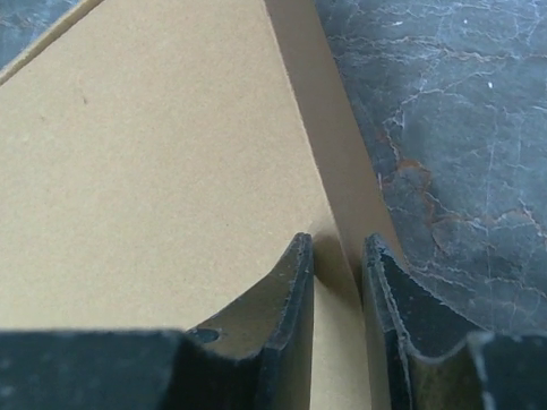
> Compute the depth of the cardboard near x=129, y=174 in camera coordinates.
~7.7 in
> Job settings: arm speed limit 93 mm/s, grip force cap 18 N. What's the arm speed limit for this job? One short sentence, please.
The arm speed limit is 93 mm/s.
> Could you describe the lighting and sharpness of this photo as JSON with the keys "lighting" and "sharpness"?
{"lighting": "fairly even and a little dim", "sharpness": "slightly soft"}
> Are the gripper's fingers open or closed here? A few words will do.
Partly open, with a small gap
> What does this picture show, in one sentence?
Two dark gripper fingers are positioned at the edge of a brown cardboard object on a dark bluish-grey surface with pale and rust-coloured veins.
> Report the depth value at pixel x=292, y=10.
~7.5 in
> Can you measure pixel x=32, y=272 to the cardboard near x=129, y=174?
~2.8 in
